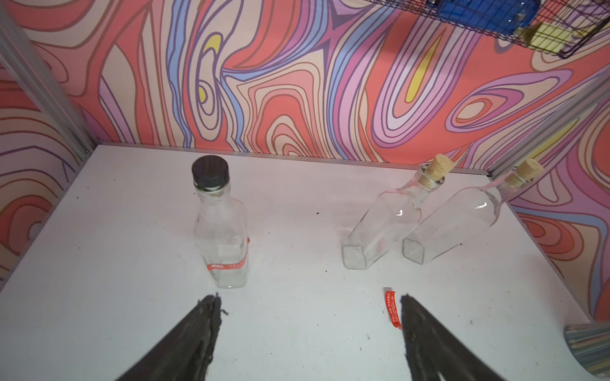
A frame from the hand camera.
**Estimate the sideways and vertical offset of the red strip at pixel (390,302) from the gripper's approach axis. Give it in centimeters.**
16.5 cm to the right; 28.7 cm down

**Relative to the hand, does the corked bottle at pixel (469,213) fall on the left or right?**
right

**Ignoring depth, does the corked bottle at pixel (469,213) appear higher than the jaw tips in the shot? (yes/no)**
yes

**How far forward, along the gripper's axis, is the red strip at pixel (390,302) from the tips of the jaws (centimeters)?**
around 21.3 cm

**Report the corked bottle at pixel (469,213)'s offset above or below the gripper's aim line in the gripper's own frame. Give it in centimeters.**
10.4 cm down

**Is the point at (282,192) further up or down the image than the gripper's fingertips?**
up

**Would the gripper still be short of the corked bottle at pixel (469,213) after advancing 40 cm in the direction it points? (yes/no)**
no

